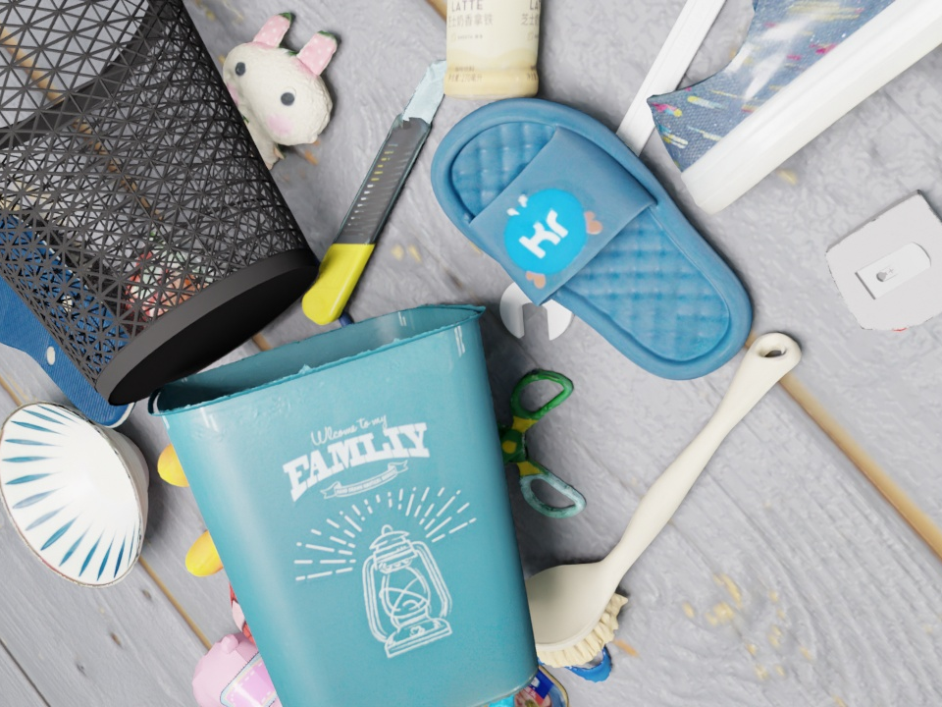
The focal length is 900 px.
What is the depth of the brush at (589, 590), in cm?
56.9
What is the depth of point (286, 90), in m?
0.597
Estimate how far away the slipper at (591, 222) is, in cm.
52.1
